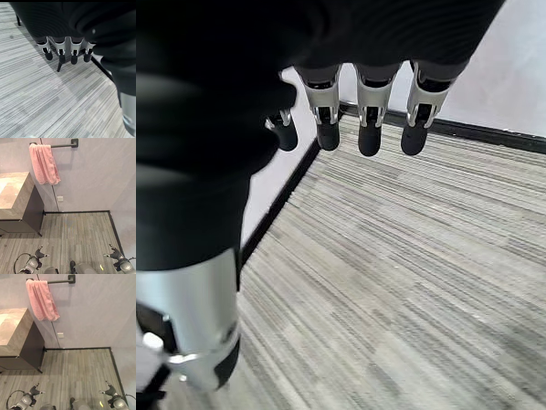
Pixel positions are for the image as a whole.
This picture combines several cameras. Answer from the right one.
Compute the depth of the surface at [384, 225] in camera coordinates. -> 0.792 meters
quick q: the surface at [423, 4] under 0.054 meters from the cam? -> No
What depth does the camera see the surface at [398, 163] at? -> 0.860 meters
what depth is the surface at [266, 113] at -> 0.067 meters
Give me the depth of the surface at [445, 154]. -> 0.785 meters
Would you say the surface at [284, 239] or the surface at [376, 384] is farther from the camera? -> The surface at [284, 239]
Please determine how far apart the surface at [398, 163] and the surface at [266, 113] are. -> 0.822 meters
